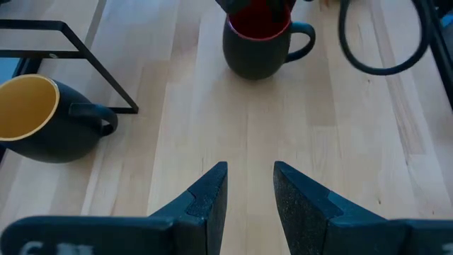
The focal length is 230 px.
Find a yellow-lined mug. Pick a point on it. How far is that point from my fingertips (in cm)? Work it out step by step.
Where the fingertips would meet: pixel (249, 169), depth ≈ 11.0 cm
Yellow-lined mug: pixel (52, 128), depth ≈ 26.2 cm
Ahead = object depth − fingertip depth = 26.2 − 11.0 = 15.2 cm
Right of the fingertips ≈ -21.3 cm
Down from the fingertips ≈ -2.0 cm
Total distance = √(ahead² + right² + down²) = √(15.2² + (-21.3)² + (-2.0)²) = 26.2 cm
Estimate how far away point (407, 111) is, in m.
0.36
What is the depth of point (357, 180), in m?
0.33
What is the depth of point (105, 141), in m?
0.36
